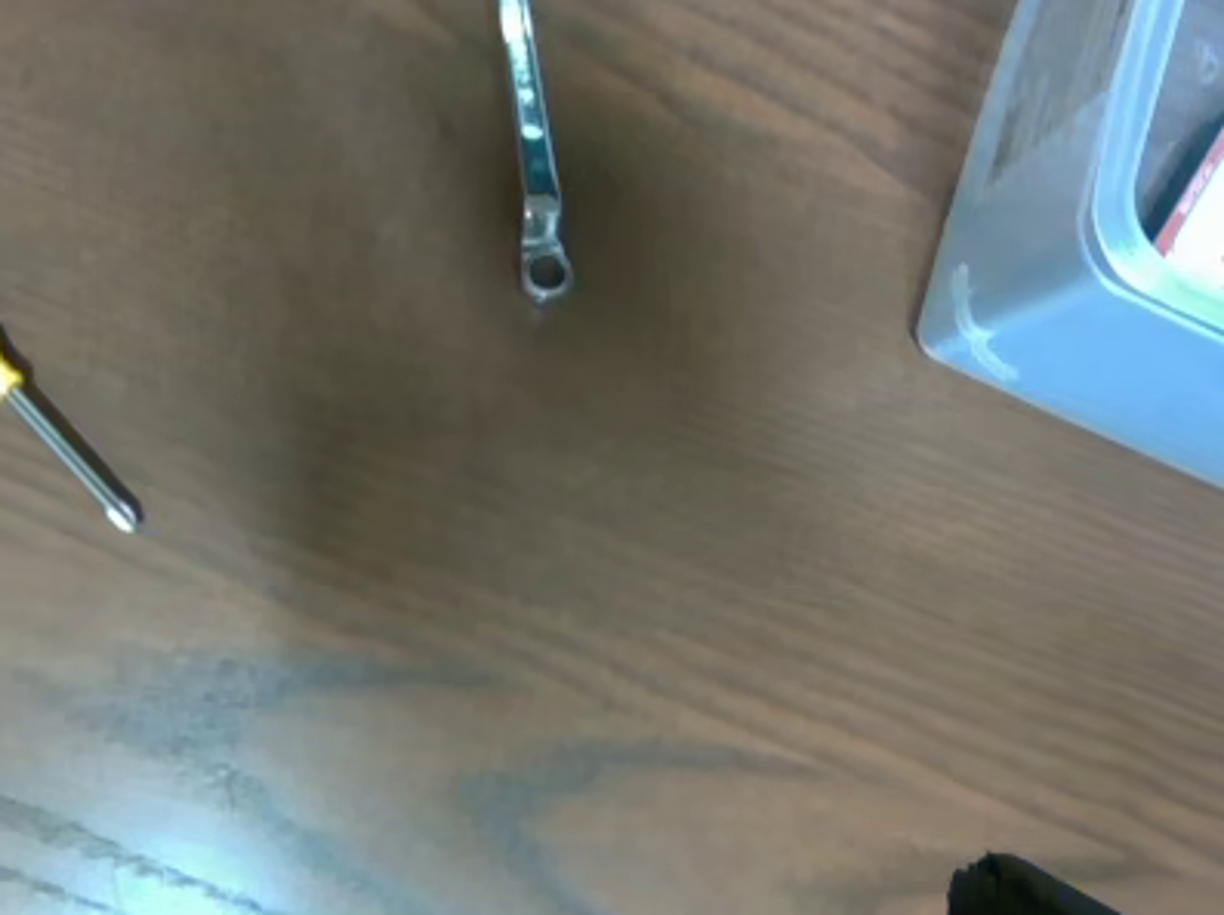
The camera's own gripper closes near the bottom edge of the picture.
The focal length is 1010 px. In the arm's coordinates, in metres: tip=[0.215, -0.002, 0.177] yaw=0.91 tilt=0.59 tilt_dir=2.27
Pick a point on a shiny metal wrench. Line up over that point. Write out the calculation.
Shiny metal wrench: pixel (544, 260)
Where the gripper would land: (366, 746)
Error right in the picture ≈ 0.049 m
Error up in the picture ≈ 0.143 m
Picture right, in the arm's axes = (cos(yaw), sin(yaw)) = (cos(0.91), sin(0.91)) = (0.614, 0.790)
Picture up, in the arm's axes = (-sin(yaw), cos(yaw)) = (-0.790, 0.614)
Move = error right × picture right + error up × picture up = 0.049 × (0.614, 0.790) + 0.143 × (-0.790, 0.614) = (-0.083, 0.127) m
Goal = tip + move = (0.215, -0.002) + (-0.083, 0.127) = (0.132, 0.125) m
Length of the move = √((-0.083)² + 0.127²) = 0.152 m
Already lined up (within 0.02 m)? 0.152 ≥ 0.02, so no
